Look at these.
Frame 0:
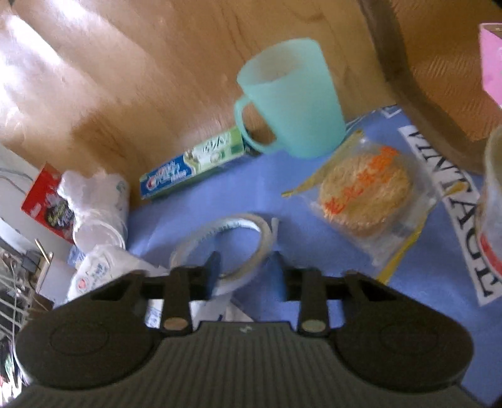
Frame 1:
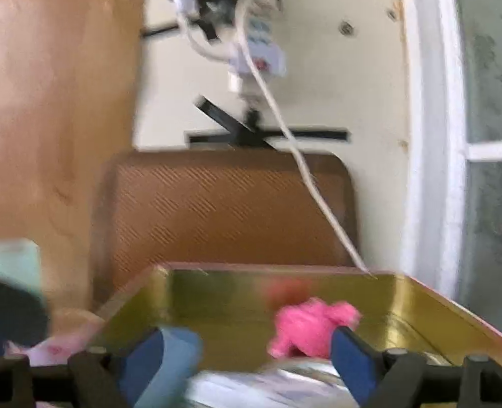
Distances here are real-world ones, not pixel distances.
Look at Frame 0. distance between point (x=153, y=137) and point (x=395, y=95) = 365 mm
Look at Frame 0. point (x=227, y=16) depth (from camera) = 209 mm
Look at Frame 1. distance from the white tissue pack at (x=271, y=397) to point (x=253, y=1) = 458 mm
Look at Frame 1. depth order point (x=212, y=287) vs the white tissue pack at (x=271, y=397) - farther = Point (x=212, y=287)
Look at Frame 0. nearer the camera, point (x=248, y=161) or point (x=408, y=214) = Point (x=408, y=214)
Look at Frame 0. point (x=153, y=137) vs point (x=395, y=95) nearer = Point (x=395, y=95)
